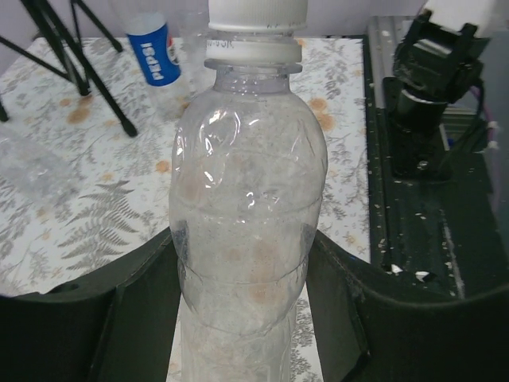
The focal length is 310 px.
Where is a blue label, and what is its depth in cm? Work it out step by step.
Location: (154, 49)
Opposite edges: (148, 34), (166, 85)
Apparent size = √((166 − 148)² + (85 − 34)²) = 54 px
True size ≈ 7.1 cm
Distance = focal length × true size ÷ apparent size = 310 × 7.1 ÷ 54 = 40.8 cm
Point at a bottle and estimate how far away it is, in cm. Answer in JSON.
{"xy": [250, 150], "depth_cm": 9.3}
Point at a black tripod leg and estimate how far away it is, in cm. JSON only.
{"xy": [117, 45], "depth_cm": 62.0}
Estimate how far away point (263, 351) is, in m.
0.121
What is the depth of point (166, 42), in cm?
40.8
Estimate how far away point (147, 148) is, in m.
0.469
